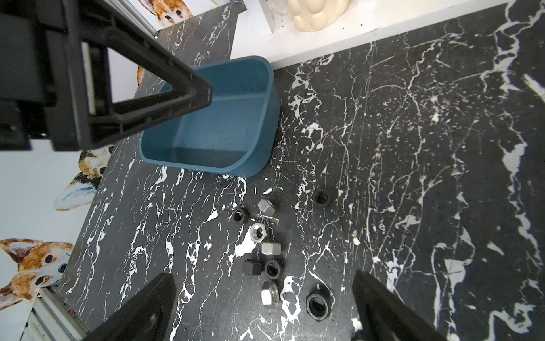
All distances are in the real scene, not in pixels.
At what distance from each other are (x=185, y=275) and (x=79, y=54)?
285 millimetres

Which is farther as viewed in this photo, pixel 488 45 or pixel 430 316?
pixel 488 45

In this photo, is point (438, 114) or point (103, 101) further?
point (438, 114)

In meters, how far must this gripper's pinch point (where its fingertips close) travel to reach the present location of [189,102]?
0.142

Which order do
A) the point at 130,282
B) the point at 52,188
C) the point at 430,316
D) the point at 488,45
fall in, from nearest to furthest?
the point at 430,316
the point at 488,45
the point at 130,282
the point at 52,188

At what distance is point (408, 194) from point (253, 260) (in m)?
0.195

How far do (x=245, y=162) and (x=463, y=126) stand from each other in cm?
23.8

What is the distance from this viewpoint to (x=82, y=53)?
99mm

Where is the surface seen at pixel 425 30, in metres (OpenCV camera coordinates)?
(0.206, -0.169, 0.242)

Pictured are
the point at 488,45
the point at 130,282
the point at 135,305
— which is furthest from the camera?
the point at 130,282

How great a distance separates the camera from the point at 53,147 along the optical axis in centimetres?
10.1

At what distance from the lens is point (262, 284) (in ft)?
0.790

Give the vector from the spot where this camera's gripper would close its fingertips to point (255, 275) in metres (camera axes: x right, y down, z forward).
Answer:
(-0.013, 0.074, 0.152)

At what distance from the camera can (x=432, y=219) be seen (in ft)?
0.611

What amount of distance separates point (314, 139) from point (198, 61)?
0.360 meters

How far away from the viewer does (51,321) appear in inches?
15.99

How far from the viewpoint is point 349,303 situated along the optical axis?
0.642 feet

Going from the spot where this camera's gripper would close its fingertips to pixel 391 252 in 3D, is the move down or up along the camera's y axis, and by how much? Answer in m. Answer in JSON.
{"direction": "down", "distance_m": 0.024}

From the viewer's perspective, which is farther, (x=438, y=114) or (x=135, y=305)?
(x=438, y=114)

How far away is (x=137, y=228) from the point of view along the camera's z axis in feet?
1.229

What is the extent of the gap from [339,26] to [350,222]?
0.270m

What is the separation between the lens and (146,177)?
0.410 metres

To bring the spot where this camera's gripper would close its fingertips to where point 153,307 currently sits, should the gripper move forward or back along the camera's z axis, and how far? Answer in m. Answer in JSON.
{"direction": "back", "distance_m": 0.019}

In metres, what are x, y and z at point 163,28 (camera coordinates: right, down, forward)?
(-0.319, -0.422, 0.598)

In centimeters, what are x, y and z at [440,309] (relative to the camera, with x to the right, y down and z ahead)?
(15.4, 11.1, 16.6)

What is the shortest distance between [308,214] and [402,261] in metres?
0.101

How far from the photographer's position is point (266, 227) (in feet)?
0.822
